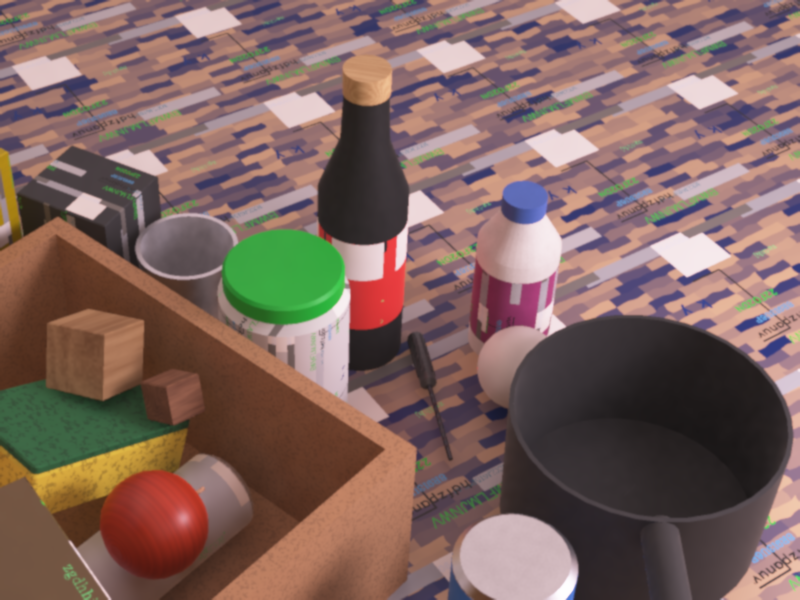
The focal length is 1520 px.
real distance the bottle at (367, 213) to the screwdriver at (426, 377): 5 inches
distance from camera to the block at (94, 354): 35 inches
distance between the spot at pixel (132, 201) and the pot at (646, 455): 15 inches
the pot at (646, 455) range from camera: 40 inches
lens-to-screwdriver at (426, 377) distance: 41 inches
sensor-to-bottle at (367, 213) distance: 38 inches
the spot at pixel (374, 250) camera depth: 39 inches
the spot at pixel (79, 473) camera depth: 34 inches
